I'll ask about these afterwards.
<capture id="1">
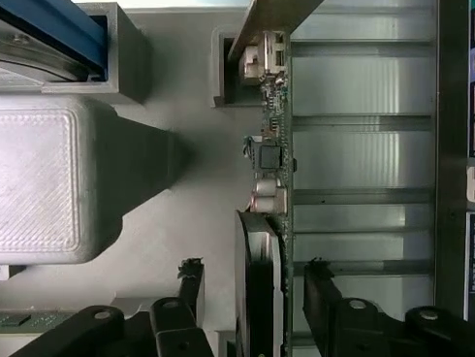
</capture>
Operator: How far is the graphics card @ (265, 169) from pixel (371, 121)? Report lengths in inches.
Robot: 3.9 inches.
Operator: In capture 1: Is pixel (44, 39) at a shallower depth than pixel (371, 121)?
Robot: Yes.
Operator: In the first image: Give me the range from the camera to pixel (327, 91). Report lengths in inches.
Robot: 8.0 inches.
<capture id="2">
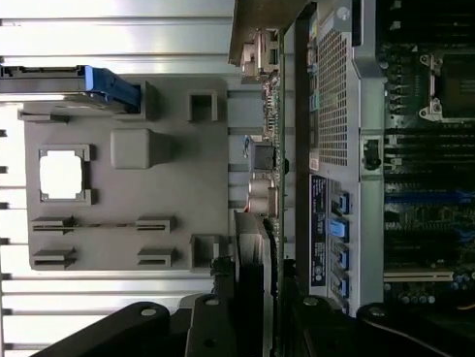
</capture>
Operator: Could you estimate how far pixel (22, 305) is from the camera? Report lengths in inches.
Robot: 16.9 inches.
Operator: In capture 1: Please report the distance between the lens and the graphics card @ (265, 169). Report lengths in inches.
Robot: 5.2 inches.
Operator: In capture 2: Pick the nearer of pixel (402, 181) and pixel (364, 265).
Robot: Pixel (364, 265).
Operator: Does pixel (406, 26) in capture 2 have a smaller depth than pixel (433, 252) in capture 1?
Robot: No.
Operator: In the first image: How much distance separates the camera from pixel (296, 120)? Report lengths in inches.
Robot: 8.1 inches.
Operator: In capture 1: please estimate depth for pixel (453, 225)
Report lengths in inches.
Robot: 7.6 inches.
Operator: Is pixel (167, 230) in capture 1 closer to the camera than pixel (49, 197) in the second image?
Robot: Yes.
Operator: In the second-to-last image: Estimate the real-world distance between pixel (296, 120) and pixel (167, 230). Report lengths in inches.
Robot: 3.6 inches.
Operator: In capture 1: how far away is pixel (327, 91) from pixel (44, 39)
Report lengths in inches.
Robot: 5.5 inches.
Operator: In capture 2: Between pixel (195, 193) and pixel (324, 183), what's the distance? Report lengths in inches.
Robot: 5.4 inches.
